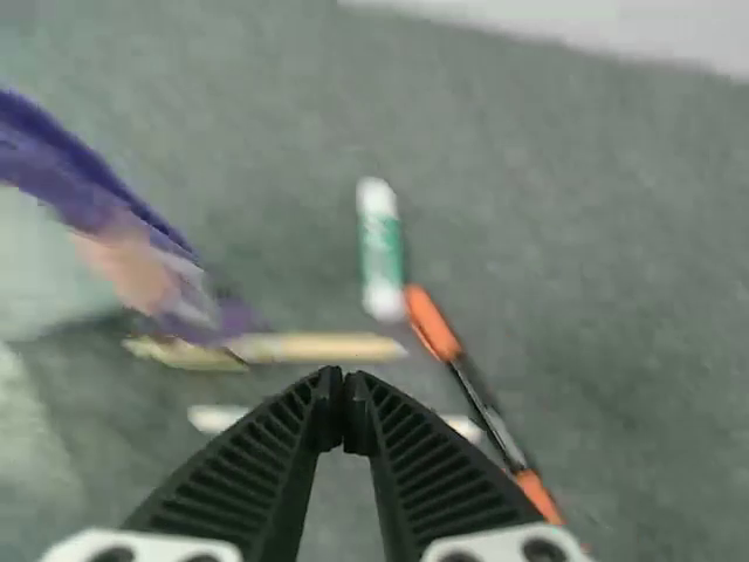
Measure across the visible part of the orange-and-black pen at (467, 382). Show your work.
Actual span ≈ 14.1 cm
Endpoints: (406, 289), (560, 524)
Apparent span = √((560 − 406)² + (524 − 289)²) = 281 px
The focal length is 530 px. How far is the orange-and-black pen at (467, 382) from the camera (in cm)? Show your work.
Distance from the camera = focal length × actual span ÷ apparent span = 530 × 14.1 ÷ 281 = 26.6 cm
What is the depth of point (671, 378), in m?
0.290
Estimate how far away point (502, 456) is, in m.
0.271
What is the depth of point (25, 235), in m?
0.317
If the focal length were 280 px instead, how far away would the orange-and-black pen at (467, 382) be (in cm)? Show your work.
Distance from the camera = focal length × actual span ÷ apparent span = 280 × 14.1 ÷ 281 = 14.0 cm
